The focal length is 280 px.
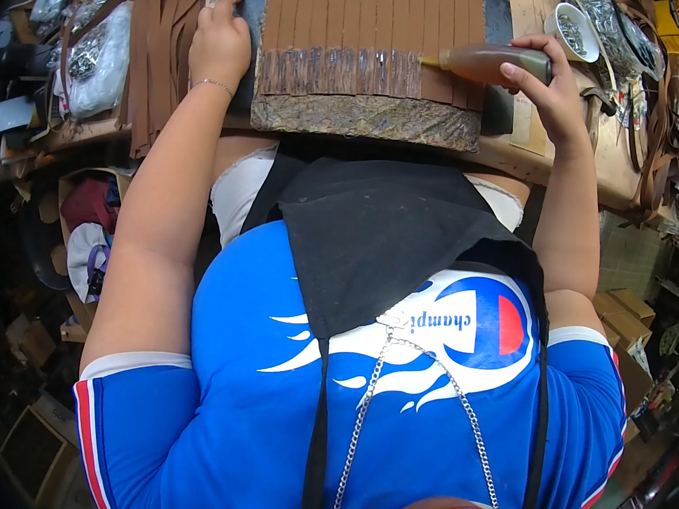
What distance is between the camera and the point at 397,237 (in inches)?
7.13

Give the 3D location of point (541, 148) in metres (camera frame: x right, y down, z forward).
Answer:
(0.308, -0.161, 0.313)

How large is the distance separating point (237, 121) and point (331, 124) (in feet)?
0.497

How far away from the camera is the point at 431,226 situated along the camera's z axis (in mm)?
191

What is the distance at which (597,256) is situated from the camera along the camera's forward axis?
0.732 feet

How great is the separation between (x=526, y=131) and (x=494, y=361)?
0.343 m

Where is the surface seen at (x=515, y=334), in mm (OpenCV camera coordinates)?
(122, 57, 157)

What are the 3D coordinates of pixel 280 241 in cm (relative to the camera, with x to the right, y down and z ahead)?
(-4.0, -0.9, 18.3)

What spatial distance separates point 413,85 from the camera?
27.5 centimetres

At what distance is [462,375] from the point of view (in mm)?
145

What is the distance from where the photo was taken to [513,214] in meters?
0.402

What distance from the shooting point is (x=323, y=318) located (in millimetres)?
149

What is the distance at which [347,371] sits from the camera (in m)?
0.145

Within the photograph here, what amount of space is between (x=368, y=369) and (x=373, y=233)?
0.284 ft

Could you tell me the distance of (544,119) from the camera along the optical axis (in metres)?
0.197

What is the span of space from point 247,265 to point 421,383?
133mm

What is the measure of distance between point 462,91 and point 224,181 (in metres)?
0.347
